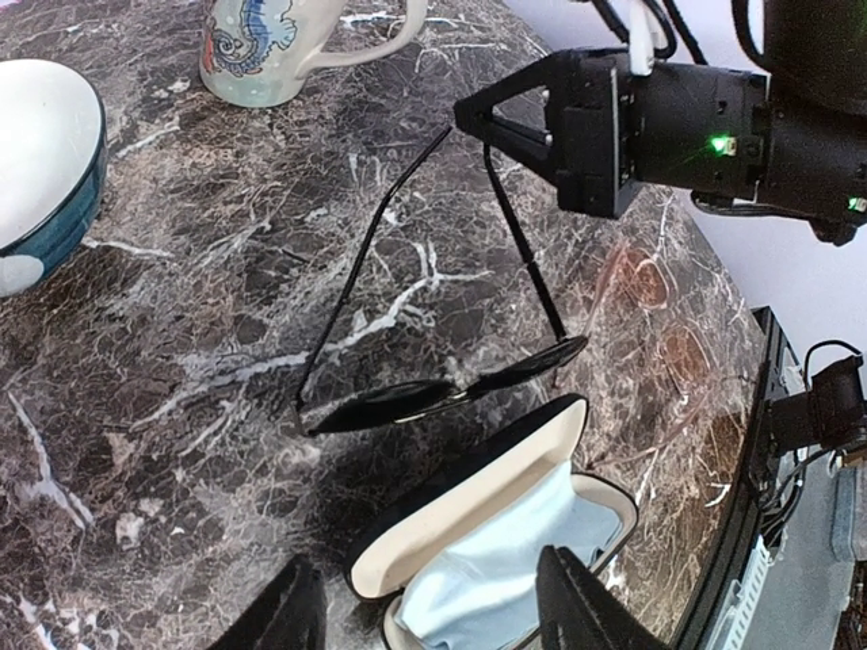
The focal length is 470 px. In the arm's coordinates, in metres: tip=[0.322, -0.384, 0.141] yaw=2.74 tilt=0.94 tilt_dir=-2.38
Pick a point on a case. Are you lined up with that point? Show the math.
Case: pixel (501, 467)
Where the gripper would land, going straight down: (303, 544)
Offset right in the picture ≈ 0.087 m
Offset up in the picture ≈ 0.037 m
Picture right, in the arm's axes = (cos(yaw), sin(yaw)) = (cos(2.74), sin(2.74)) = (-0.920, 0.391)
Picture up, in the arm's axes = (-sin(yaw), cos(yaw)) = (-0.391, -0.920)
Move = offset right × picture right + offset up × picture up = 0.087 × (-0.920, 0.391) + 0.037 × (-0.391, -0.920) = (-0.095, 0.000) m
Target = tip + move = (0.322, -0.384) + (-0.095, 0.000) = (0.227, -0.384) m
Length of the move = √((-0.095)² + 0.000²) = 0.095 m
Lined up (within 0.02 m)? 0.095 ≥ 0.02, so no
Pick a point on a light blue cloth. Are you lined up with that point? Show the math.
Light blue cloth: pixel (470, 601)
Where the gripper would land, going straight down: (303, 544)
Offset right in the picture ≈ 0.073 m
Offset up in the picture ≈ -0.028 m
Picture right, in the arm's axes = (cos(yaw), sin(yaw)) = (cos(2.74), sin(2.74)) = (-0.920, 0.391)
Picture up, in the arm's axes = (-sin(yaw), cos(yaw)) = (-0.391, -0.920)
Move = offset right × picture right + offset up × picture up = 0.073 × (-0.920, 0.391) + (-0.028) × (-0.391, -0.920) = (-0.056, 0.054) m
Target = tip + move = (0.322, -0.384) + (-0.056, 0.054) = (0.266, -0.330) m
Length of the move = √((-0.056)² + 0.054²) = 0.078 m
Lined up (within 0.02 m)? 0.078 ≥ 0.02, so no
